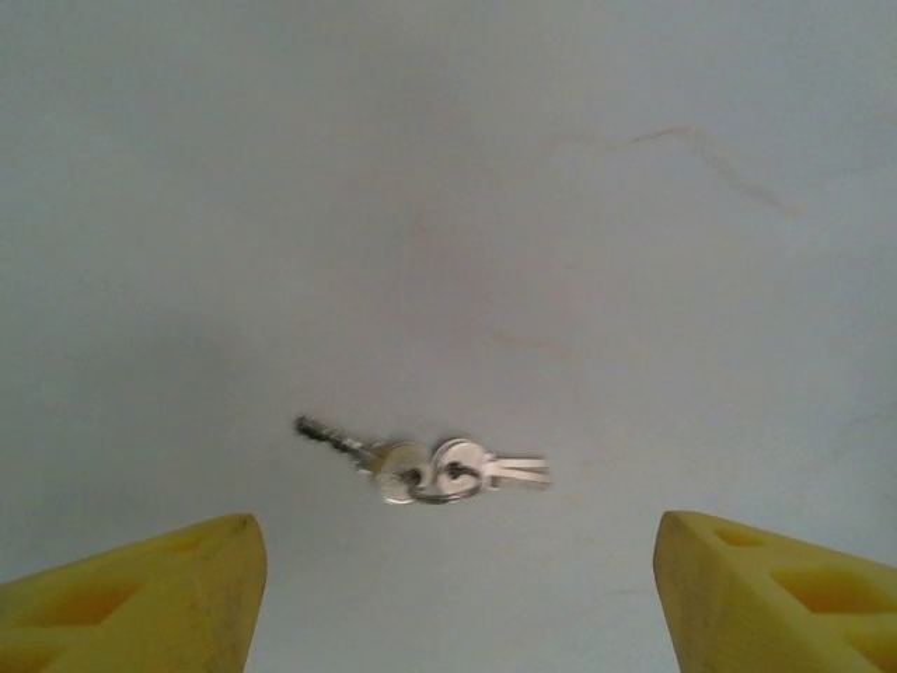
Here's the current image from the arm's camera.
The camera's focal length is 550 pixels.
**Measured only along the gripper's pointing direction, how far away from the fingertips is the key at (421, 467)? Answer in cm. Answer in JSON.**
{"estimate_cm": 5.3}

